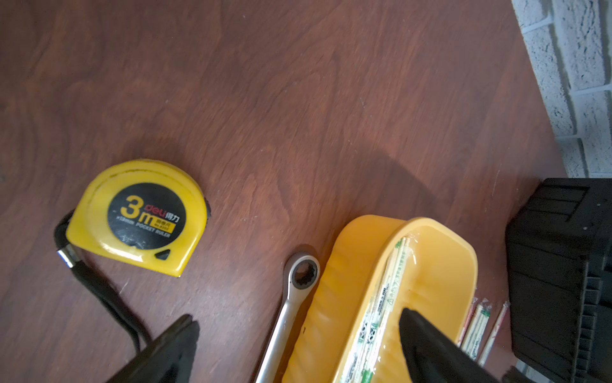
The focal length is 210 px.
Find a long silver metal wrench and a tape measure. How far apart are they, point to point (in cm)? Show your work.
Long silver metal wrench: pixel (300, 278), depth ≈ 19.4 cm
Tape measure: pixel (141, 214), depth ≈ 11.2 cm
Gap in the image plane ≈ 10.3 cm
Depth gap = 19.4 - 11.2 = 8.2 cm
Total distance = √(gap in the image plane² + depth gap²) = √(10.3² + 8.2²) = 13.2 cm
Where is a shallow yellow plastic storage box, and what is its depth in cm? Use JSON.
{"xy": [438, 282], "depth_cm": 23.0}
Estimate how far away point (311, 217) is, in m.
0.193
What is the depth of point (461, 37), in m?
0.259
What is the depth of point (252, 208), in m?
0.167
